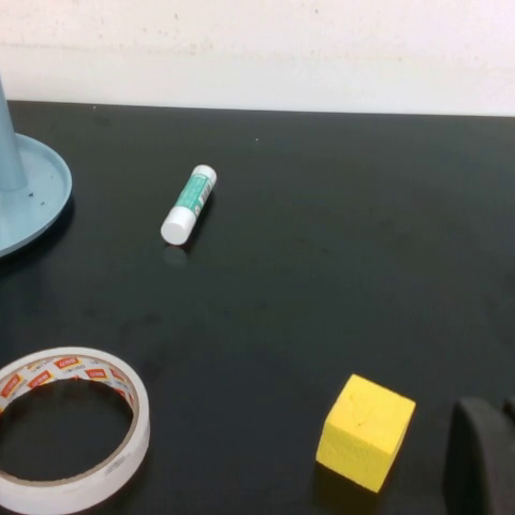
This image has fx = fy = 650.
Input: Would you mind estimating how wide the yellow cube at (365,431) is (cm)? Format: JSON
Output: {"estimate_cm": 3.6}
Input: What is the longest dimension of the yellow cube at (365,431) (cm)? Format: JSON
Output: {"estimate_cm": 5.1}
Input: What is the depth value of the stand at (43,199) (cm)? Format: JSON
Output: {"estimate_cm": 50.5}
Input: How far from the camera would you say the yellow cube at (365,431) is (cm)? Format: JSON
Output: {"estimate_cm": 31.6}
